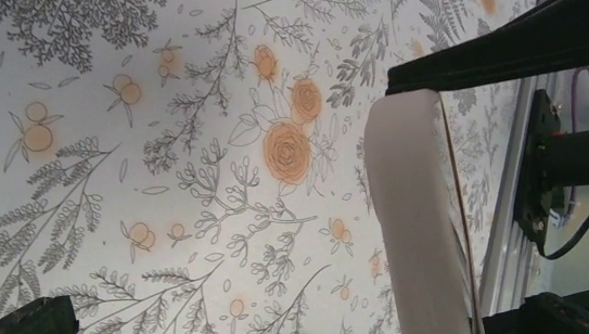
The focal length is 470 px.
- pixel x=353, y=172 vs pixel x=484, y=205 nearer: pixel x=353, y=172
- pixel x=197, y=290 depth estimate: 236 millimeters
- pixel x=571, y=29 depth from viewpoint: 99 millimeters
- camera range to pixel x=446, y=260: 86 millimeters
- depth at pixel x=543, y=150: 554 millimeters
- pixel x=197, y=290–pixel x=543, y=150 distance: 474 millimeters
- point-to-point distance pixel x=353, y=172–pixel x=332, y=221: 41 millimeters
